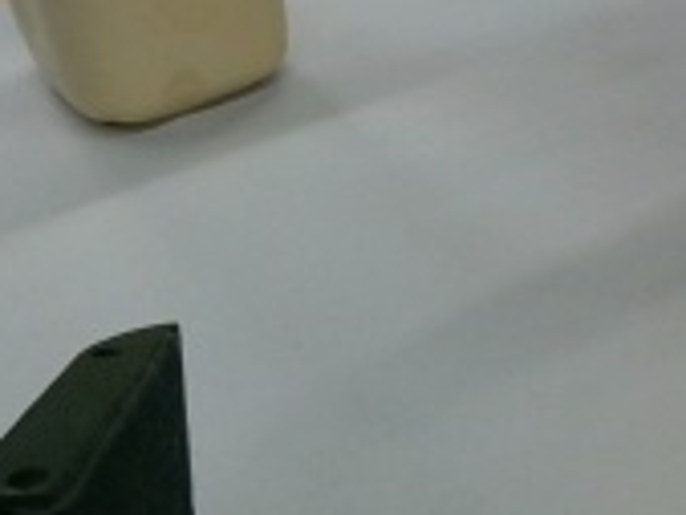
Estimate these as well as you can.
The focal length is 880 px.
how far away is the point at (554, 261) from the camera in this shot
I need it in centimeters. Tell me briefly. The point at (554, 261) sits about 25.4 centimetres away.
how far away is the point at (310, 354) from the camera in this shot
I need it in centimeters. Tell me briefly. The point at (310, 354) sits about 23.1 centimetres away.
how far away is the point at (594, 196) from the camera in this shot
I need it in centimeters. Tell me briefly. The point at (594, 196) sits about 27.7 centimetres away.
